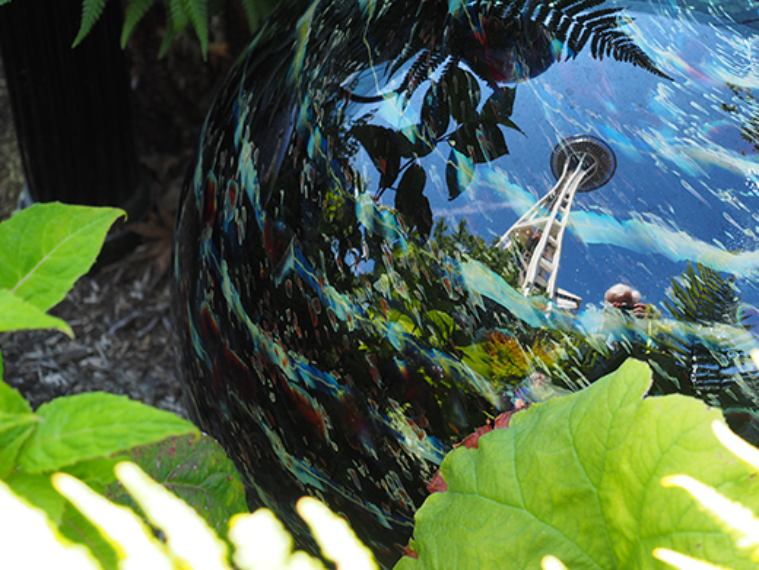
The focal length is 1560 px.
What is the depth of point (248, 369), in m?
0.94
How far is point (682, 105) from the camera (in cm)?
86.7
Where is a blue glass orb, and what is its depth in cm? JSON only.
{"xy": [549, 167], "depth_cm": 85.8}
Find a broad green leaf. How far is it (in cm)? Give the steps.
Pixel: (94, 430)
Endpoints: (22, 447), (187, 421)
Span in pixels = √((187 - 22)² + (447 - 421)²) = 167 px
Actual span ≈ 7.8 cm
Distance = focal length × actual span / span in pixels = 1560 × 7.8 / 167 = 72.9 cm
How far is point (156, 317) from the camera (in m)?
1.45
